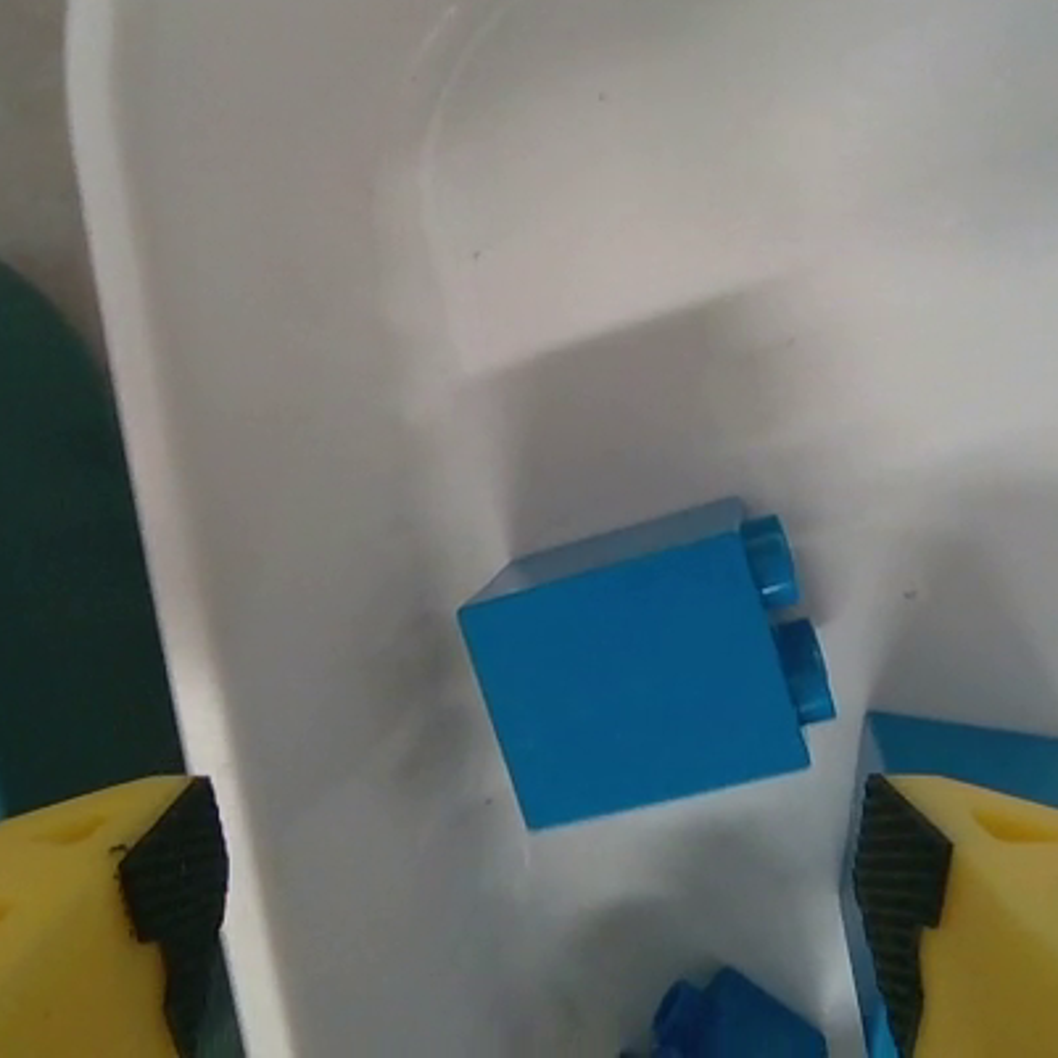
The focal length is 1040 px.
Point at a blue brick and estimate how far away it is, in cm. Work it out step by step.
Position in the image: (645, 682)
Edge pixels: (491, 711), (803, 622)
Size in pixels = √((803 - 491)² + (711 - 622)²) = 324 px
True size ≈ 4.4 cm
Distance from the camera = focal length × true size / size in pixels = 1040 × 4.4 / 324 = 14.1 cm
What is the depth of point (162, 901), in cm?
8.0
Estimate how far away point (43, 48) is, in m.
0.179
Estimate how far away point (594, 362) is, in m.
0.161
